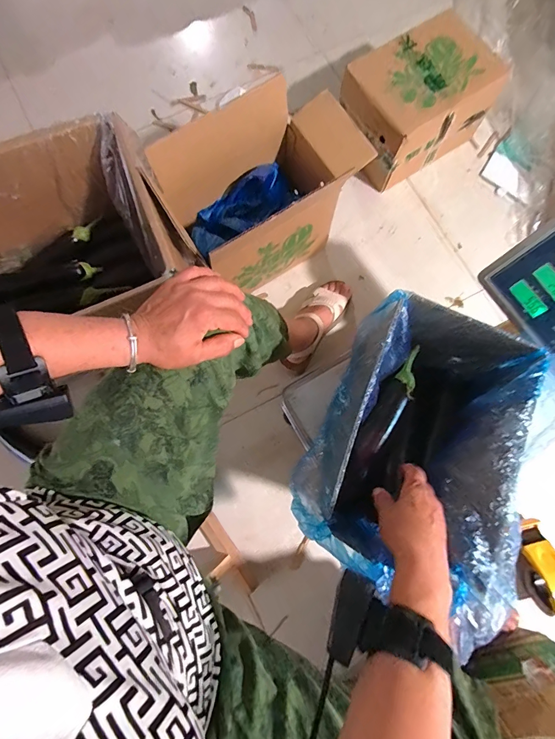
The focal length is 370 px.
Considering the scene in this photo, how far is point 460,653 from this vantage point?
0.382 metres

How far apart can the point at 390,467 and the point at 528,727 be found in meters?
0.368

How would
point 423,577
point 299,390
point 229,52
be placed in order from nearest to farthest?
point 423,577
point 299,390
point 229,52

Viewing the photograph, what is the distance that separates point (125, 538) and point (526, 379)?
482 millimetres

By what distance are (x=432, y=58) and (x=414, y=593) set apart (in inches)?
42.66

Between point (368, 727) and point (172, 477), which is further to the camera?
point (172, 477)

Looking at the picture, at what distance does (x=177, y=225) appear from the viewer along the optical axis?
86.5 cm

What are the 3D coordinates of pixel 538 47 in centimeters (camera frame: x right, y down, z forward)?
(75.7, -93.6, 107.4)

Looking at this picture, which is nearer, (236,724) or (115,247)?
(236,724)

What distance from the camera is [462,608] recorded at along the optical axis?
1.275 feet

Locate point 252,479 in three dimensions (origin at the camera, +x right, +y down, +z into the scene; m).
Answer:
(-0.057, 0.250, 0.839)

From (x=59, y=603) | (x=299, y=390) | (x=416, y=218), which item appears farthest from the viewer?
(x=416, y=218)

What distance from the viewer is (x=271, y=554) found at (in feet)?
2.594

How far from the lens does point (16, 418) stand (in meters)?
0.355

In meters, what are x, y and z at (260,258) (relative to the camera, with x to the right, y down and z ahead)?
(-0.037, -0.243, 0.811)

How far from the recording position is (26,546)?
0.678 ft

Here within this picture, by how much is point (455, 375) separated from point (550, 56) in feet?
3.720

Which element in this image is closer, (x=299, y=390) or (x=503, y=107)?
(x=299, y=390)

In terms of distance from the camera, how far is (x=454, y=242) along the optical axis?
963 millimetres

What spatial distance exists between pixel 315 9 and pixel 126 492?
1577 mm

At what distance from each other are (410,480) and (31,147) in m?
0.891

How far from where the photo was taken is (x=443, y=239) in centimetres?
96.6

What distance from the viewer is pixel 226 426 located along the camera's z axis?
0.865m
